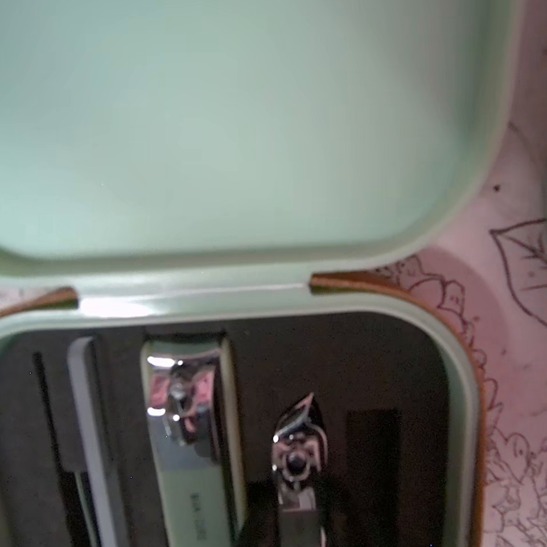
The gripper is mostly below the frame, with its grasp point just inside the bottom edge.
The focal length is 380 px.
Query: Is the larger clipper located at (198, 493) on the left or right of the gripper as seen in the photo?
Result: Left.
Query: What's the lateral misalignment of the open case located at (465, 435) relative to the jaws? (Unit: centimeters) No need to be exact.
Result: 4 centimeters right.
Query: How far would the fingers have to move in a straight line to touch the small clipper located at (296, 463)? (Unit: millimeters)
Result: Approximately 17 millimeters.
